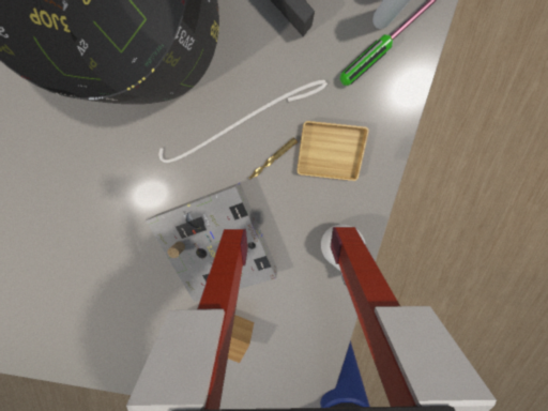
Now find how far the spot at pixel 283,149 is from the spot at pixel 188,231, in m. 0.165m.
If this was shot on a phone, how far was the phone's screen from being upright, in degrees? 72°.
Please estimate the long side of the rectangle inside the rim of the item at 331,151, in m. 0.072m.
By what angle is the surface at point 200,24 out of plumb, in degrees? 3°.
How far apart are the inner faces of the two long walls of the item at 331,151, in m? 0.060m.
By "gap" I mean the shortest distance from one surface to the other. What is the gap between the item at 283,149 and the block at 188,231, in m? 0.015m.
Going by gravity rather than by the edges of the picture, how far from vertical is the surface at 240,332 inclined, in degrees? 0°.
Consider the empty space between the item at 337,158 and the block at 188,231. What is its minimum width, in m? 0.077m.
